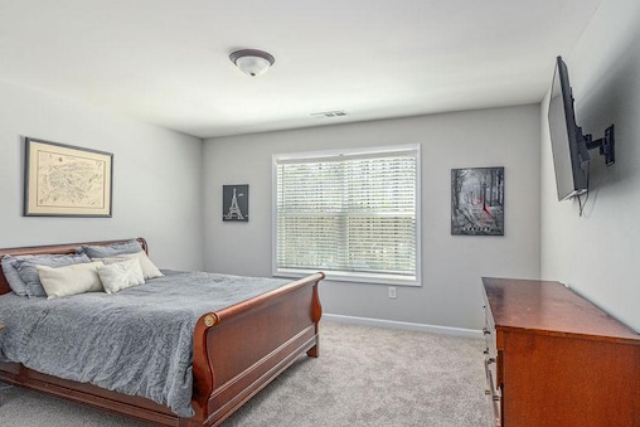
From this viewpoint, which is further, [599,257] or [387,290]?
[387,290]

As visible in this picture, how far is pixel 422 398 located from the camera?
108 inches

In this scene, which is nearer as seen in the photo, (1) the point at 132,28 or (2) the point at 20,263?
(1) the point at 132,28

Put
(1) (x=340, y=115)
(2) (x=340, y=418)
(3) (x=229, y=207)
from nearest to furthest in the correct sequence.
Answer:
(2) (x=340, y=418) < (1) (x=340, y=115) < (3) (x=229, y=207)

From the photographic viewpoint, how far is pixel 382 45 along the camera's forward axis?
2540 mm

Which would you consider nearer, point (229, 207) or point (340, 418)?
point (340, 418)

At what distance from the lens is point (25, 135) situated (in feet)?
10.8

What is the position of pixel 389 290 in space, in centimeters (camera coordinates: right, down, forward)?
(80, 88, 437)

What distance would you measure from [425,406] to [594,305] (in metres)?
1.25

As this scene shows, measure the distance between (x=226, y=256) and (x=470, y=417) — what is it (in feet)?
12.0

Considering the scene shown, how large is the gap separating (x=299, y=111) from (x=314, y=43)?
1.60 metres

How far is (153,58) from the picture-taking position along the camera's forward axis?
2.67 meters

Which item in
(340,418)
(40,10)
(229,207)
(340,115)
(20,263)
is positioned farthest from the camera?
(229,207)

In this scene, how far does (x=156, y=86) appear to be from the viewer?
323cm

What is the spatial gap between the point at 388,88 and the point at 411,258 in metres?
1.94

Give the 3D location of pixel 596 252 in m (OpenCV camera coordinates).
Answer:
(1.54, 0.22, 2.14)

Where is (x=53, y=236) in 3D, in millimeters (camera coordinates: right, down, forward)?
(-2512, 212, 3517)

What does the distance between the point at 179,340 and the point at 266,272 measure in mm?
2906

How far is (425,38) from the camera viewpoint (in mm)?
2446

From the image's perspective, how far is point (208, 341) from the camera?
2.11 m

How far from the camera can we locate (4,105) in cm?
312

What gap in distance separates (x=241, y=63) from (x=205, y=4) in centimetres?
63

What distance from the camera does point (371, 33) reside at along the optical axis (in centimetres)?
236
